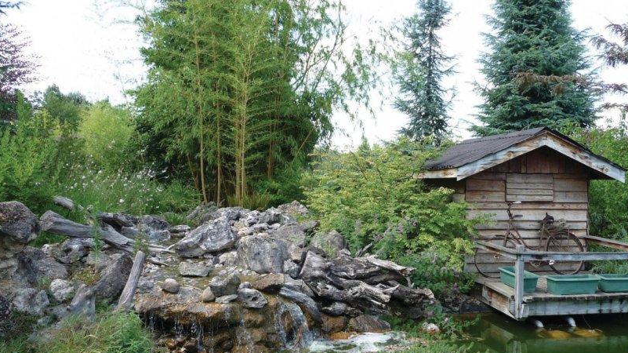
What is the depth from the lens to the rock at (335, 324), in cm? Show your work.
Edge pixels: (321, 324), (346, 324)
Physical span parallel to the image plane ≈ 32.1 cm
Span in the image = 346 - 321 = 25 px
Focal length ≈ 520 px
Distance = focal length × physical span / span in the image = 520 × 32.1 / 25 = 667.7 cm
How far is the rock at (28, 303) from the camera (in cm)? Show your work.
Edge pixels: (11, 302), (49, 302)
Physical span parallel to the image plane ≈ 36.4 cm
Span in the image = 49 - 11 = 38 px
Distance = focal length × physical span / span in the image = 520 × 36.4 / 38 = 498.1 cm
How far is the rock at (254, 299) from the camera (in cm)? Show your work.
Edge pixels: (237, 298), (266, 299)
Physical span parallel to the image plane ≈ 33.6 cm
Span in the image = √((266 - 237)² + (299 - 298)²) = 29 px
Distance = focal length × physical span / span in the image = 520 × 33.6 / 29 = 602.5 cm
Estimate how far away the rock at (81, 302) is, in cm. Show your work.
Edge pixels: (87, 285), (87, 319)
Physical span parallel to the image plane ≈ 33.0 cm
Span in the image = 319 - 285 = 34 px
Distance = focal length × physical span / span in the image = 520 × 33.0 / 34 = 504.7 cm
